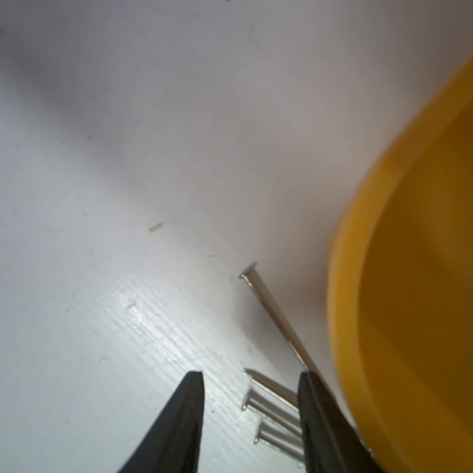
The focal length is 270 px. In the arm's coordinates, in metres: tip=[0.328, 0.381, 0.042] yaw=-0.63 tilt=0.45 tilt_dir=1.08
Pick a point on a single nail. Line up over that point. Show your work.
Single nail: at (274, 311)
Spot straight below the gripper: (256, 351)
Gap right in the image ≈ 0.008 m
Gap up in the image ≈ 0.018 m
Image right, in the arm's axes = (cos(yaw), sin(yaw)) = (cos(-0.63), sin(-0.63)) = (0.808, -0.589)
Image up, in the arm's axes = (-sin(yaw), cos(yaw)) = (0.589, 0.808)
Move = gap right × image right + gap up × image up = 0.008 × (0.808, -0.589) + 0.018 × (0.589, 0.808) = (0.017, 0.010) m
Goal = tip + move = (0.328, 0.381) + (0.017, 0.010) = (0.345, 0.391) m
Distance to move = √(0.017² + 0.010²) = 0.01972 m
Lined up before the move (within 0.02 m)? 0.01972 < 0.02, so yes
